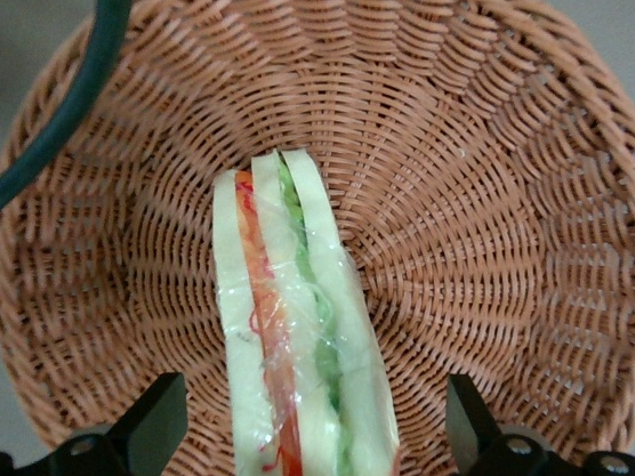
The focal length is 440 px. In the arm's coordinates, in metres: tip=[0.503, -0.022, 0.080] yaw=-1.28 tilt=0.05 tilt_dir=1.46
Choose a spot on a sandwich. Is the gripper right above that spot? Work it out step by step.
Sandwich: at (298, 348)
Spot straight below the gripper: (319, 380)
Error right in the image ≈ -0.005 m
Error up in the image ≈ 0.019 m
Image right, in the arm's axes = (cos(yaw), sin(yaw)) = (cos(-1.28), sin(-1.28)) = (0.287, -0.958)
Image up, in the arm's axes = (-sin(yaw), cos(yaw)) = (0.958, 0.287)
Move = error right × image right + error up × image up = -0.005 × (0.287, -0.958) + 0.019 × (0.958, 0.287) = (0.017, 0.010) m
Goal = tip + move = (0.503, -0.022) + (0.017, 0.010) = (0.520, -0.012) m
Distance to move = √(0.017² + 0.010²) = 0.01972 m
Lined up (within 0.02 m)? 0.01972 < 0.02, so yes
